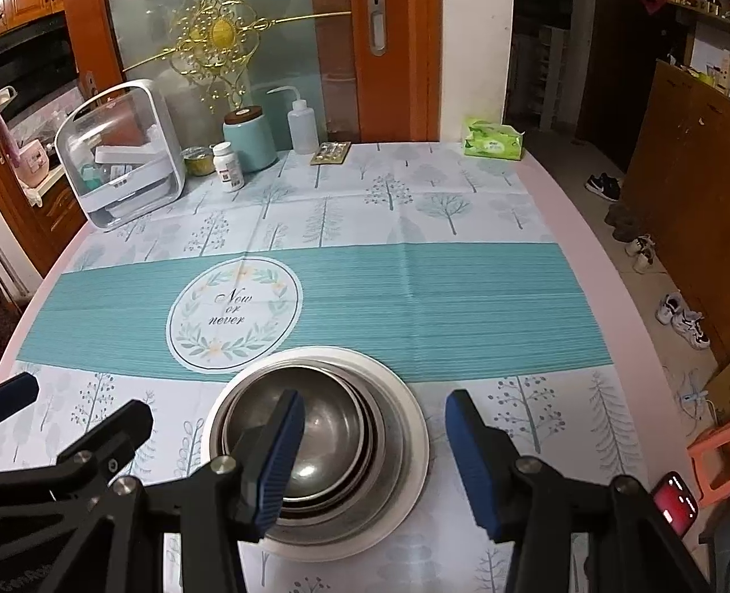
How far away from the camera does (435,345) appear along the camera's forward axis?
0.396 m

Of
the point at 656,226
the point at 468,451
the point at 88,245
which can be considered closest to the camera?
the point at 468,451

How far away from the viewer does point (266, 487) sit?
0.080 m

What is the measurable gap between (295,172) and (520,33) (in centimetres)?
277.0

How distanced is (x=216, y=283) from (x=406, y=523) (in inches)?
16.16

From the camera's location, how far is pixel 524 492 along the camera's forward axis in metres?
0.074

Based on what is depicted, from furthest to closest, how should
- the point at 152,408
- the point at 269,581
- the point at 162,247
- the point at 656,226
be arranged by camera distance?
the point at 656,226 > the point at 162,247 > the point at 152,408 > the point at 269,581

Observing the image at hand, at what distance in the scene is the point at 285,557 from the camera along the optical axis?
23.7 cm

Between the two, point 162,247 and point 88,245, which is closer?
point 162,247

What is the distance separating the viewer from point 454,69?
2.111 feet

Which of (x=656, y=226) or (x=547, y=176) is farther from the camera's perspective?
(x=656, y=226)

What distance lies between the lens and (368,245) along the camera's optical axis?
0.523 metres

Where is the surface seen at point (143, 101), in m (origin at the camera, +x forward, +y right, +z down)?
(0.547, -0.473, -0.418)

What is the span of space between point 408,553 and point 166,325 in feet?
1.386

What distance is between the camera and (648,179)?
57.20 inches

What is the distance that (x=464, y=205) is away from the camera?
1.906 feet

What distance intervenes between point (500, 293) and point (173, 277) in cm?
50.1

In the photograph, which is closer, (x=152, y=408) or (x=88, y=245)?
(x=152, y=408)

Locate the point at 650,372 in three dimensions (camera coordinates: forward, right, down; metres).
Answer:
(0.333, 0.370, 0.097)

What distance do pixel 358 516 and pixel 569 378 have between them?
0.279 meters

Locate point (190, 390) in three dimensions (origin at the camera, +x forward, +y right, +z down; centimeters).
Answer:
(37.2, -21.1, 11.2)

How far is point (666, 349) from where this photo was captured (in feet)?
3.677

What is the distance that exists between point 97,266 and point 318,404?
610 mm
